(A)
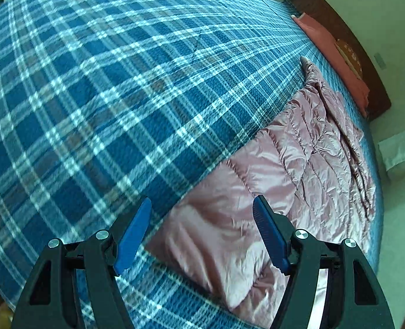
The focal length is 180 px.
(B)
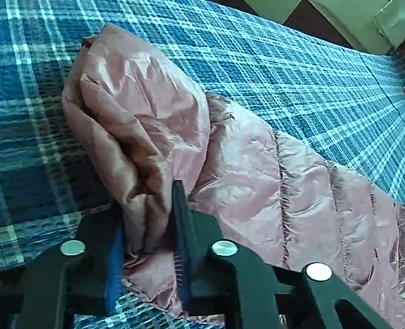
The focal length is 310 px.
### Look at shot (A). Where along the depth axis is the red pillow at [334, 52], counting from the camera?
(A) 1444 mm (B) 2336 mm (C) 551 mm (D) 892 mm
D

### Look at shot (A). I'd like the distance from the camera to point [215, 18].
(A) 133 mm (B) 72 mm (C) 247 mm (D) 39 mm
C

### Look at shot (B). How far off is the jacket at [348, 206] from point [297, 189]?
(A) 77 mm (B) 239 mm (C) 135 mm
A

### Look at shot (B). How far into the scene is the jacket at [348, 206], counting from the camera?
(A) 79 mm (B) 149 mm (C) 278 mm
C

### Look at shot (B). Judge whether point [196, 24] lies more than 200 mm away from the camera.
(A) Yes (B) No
A

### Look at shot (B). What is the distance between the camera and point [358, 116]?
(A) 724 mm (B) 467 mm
B

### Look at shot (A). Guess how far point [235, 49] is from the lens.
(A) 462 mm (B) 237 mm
B

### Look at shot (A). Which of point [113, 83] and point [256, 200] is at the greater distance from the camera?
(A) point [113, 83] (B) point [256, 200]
A

